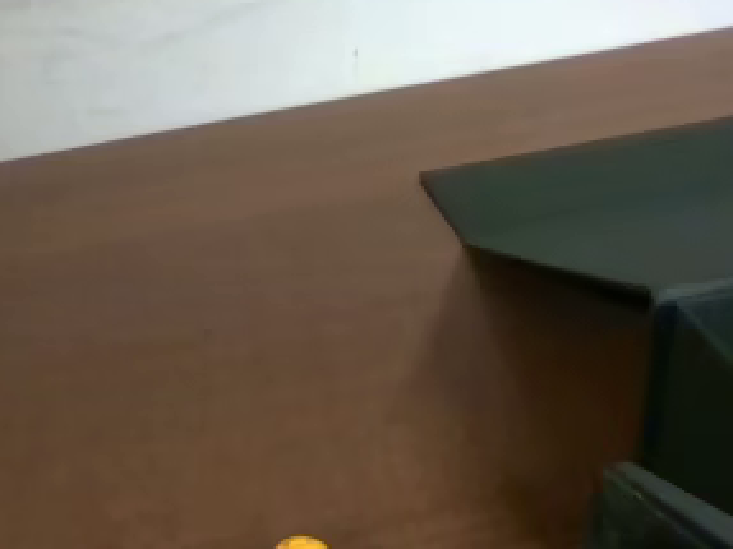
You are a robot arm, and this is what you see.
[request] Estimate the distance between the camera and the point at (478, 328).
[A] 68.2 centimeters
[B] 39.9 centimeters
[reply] B
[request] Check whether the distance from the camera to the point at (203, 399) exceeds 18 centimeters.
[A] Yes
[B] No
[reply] A
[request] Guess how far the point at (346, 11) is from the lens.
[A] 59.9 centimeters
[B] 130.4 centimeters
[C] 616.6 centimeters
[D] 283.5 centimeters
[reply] A
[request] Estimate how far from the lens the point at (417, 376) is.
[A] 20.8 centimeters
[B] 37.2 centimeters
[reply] B
